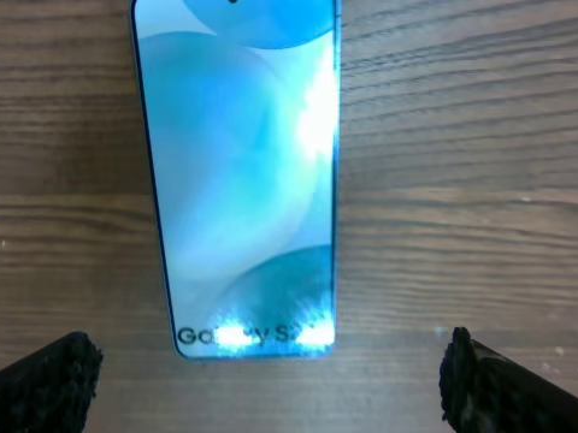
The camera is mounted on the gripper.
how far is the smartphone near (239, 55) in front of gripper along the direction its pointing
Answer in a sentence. Along the tool axis, the smartphone near (239, 55) sits beyond the tool tip by 86 millimetres.
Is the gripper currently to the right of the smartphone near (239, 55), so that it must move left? yes
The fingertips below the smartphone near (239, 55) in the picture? Yes.
